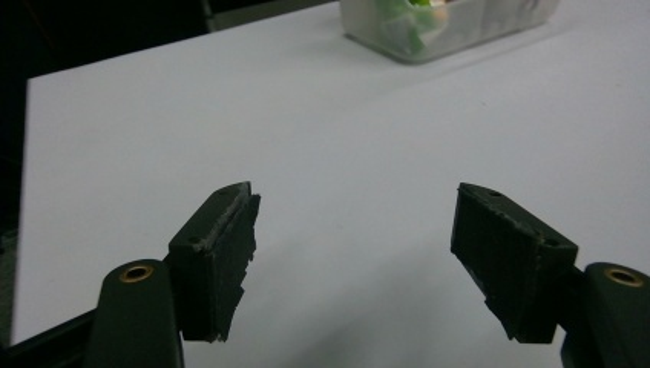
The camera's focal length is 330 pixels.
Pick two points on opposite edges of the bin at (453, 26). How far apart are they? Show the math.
Physical size ≈ 19.0 cm
Opposite edges: (344, 32), (520, 32)
Size in pixels = 520 - 344 = 176 px
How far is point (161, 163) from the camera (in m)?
0.226
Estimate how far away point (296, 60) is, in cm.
33.7
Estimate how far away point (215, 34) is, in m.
0.418
